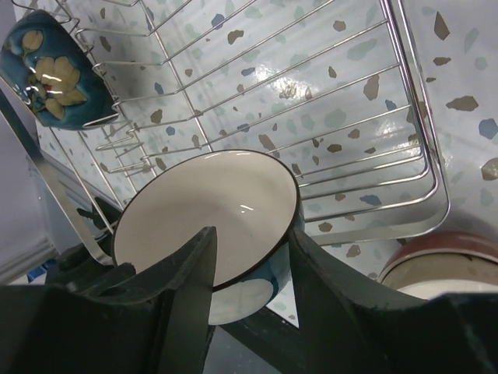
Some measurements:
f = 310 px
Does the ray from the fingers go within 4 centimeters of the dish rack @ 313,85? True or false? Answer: false
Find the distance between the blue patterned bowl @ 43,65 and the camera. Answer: ~27.1 centimeters
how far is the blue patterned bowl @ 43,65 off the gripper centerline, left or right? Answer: left by 18.8 centimeters
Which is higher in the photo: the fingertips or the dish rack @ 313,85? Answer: the dish rack @ 313,85
